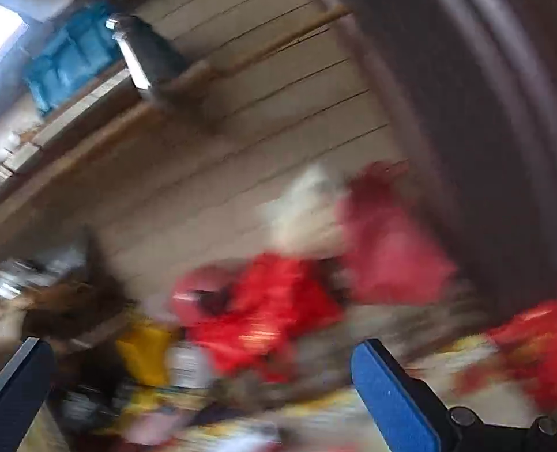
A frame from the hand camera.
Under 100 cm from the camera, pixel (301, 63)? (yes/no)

No

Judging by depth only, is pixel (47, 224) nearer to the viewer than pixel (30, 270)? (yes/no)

No

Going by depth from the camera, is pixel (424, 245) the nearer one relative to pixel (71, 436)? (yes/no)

Yes

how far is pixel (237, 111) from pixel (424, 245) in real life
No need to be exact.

About 81 cm

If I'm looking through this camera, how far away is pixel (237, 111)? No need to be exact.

About 126 cm

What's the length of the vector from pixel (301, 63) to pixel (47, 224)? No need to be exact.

About 132 cm

